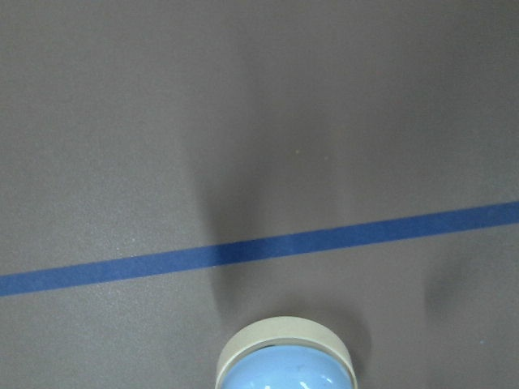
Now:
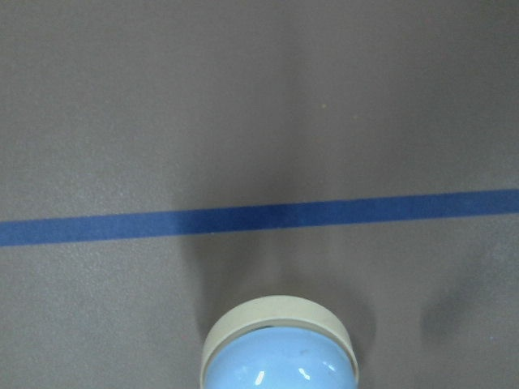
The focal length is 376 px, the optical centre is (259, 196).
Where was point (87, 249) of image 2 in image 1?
[109, 288]
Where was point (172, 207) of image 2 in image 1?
[177, 247]
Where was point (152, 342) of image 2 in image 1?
[172, 365]
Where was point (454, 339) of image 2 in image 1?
[447, 346]
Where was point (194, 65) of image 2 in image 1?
[184, 128]
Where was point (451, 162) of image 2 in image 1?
[419, 188]
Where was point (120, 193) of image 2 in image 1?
[132, 239]
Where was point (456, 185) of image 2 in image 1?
[428, 208]
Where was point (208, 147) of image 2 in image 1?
[203, 195]
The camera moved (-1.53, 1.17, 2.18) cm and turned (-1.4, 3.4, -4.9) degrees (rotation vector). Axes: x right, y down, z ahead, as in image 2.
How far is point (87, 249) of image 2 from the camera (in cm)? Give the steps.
Same point in image 1: (109, 288)
Lens distortion: small
With the camera's turn undone = (109, 288) rotated by (1.4, -3.4, 4.9) degrees = (76, 266)
Shift in y = 266 − 249 = 17 px
Pixels from centre = 266 − 196 = 70 px
Depth = (focal length × move down − pixels from centre × move ahead) / shift = (376 × 1.17 − 70 × 2.18) / 17 = (439.92 − 152.6) / 17 = 287.32 / 17 = 16.9 cm
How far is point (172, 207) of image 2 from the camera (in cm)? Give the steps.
Same point in image 1: (177, 247)
Lens distortion: small
With the camera's turn undone = (177, 247) rotated by (1.4, -3.4, 4.9) degrees = (150, 230)
Shift in y = 230 − 207 = 23 px
Pixels from centre = 230 − 196 = 34 px
Depth = (focal length × move down − pixels from centre × move ahead) / shift = (376 × 1.17 − 34 × 2.18) / 23 = (439.92 − 74.12) / 23 = 365.8 / 23 = 15.9 cm
